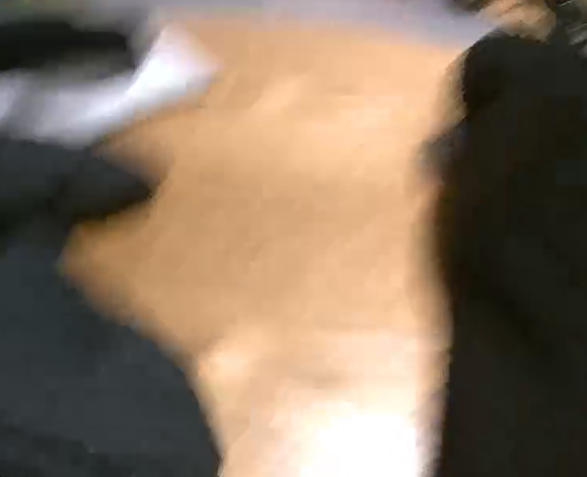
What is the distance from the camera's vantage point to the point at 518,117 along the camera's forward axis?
0.800ft

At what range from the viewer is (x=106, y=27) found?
12.75 inches

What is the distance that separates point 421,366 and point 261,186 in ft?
0.514

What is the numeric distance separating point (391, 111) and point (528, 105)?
0.557 ft

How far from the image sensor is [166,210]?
30.9cm

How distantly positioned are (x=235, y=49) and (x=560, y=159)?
328 mm

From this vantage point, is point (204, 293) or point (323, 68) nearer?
point (204, 293)

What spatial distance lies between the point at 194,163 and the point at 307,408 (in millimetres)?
194

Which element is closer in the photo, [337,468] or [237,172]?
[337,468]

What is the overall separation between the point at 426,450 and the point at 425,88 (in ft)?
1.031

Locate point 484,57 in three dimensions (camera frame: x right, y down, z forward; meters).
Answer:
(0.124, -0.118, 0.279)

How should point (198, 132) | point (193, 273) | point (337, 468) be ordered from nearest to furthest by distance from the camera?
point (337, 468) → point (193, 273) → point (198, 132)

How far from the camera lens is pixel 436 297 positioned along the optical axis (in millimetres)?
275

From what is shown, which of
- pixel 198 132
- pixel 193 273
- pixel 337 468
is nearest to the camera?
pixel 337 468

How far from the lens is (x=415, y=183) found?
342 mm

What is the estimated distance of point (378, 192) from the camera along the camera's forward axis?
0.333m

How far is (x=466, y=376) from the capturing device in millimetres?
220

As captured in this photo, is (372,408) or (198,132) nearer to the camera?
(372,408)

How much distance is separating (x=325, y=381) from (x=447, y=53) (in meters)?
0.353

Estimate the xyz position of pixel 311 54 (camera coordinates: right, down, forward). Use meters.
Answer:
(0.024, -0.170, 0.431)

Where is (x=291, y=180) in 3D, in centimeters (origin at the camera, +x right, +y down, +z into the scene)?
(0.0, -3.9, 33.5)

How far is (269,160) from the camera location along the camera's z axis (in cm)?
34.8

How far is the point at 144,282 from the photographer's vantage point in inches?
10.59
